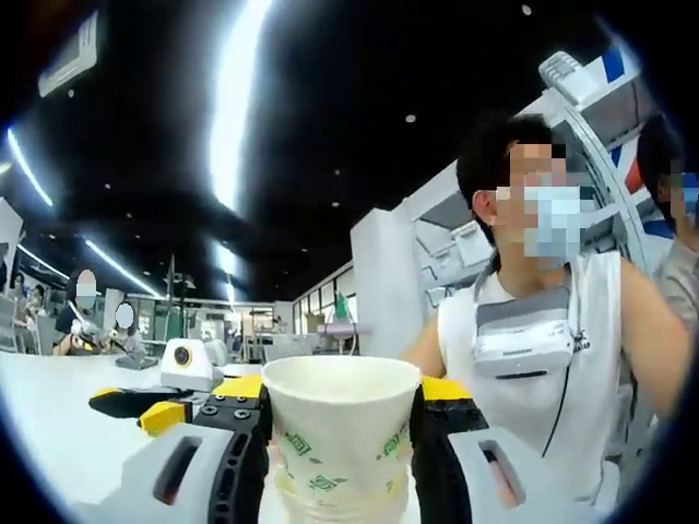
[request] Depth of the surface at (354, 430) from the viewer in m? Answer in JSON.
[reply] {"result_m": 0.07}
[request] Depth estimate for the surface at (165, 372), please. Use m. Answer in JSON.
[reply] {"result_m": 0.19}
[request] How far is the surface at (147, 290) away from the surface at (305, 264) in m? Answer in JSON.
[reply] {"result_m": 3.95}
[request] What's the z-distance of the surface at (407, 294) from the camera in m? Answer in JSON.
[reply] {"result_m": 2.67}
[request] Of the two, the surface at (234, 107) and the surface at (305, 264), which one is farther back? Answer in JSON.
[reply] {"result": "surface at (305, 264)"}
[request] Which is the more distant of the surface at (310, 171) and the surface at (147, 290)? Answer in JSON.
[reply] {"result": "surface at (147, 290)"}
